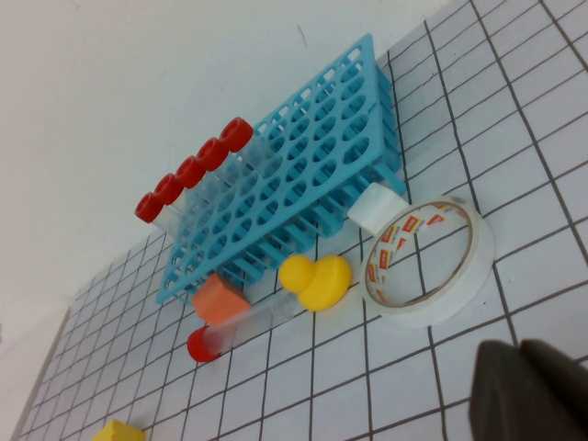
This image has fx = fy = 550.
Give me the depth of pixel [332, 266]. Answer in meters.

Maybe 0.373 m.

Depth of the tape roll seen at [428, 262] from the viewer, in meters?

0.344 m, roughly.

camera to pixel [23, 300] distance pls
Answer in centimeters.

Close to 89.9 cm.

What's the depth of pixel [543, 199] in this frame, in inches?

About 12.3 in.

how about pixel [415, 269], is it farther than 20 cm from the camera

Yep

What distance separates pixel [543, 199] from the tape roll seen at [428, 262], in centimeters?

Looks like 7.4 cm.

